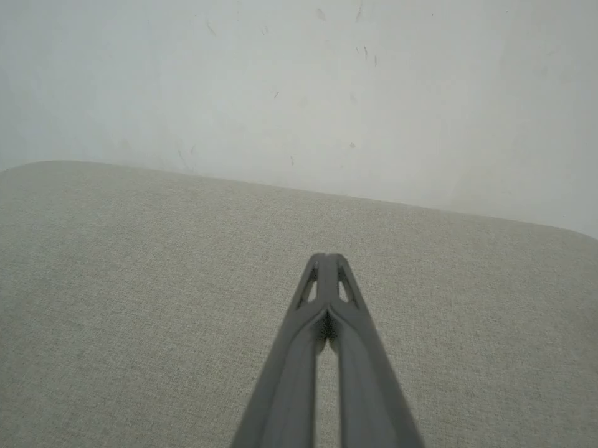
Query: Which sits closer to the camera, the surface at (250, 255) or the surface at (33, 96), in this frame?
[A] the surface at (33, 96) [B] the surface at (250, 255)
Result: [B]
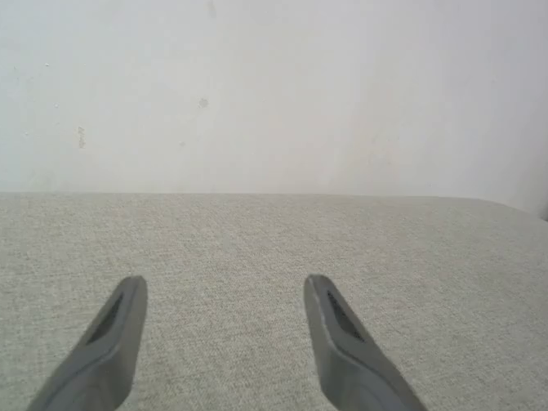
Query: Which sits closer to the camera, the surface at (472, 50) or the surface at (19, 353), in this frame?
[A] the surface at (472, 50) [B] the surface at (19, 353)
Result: [B]
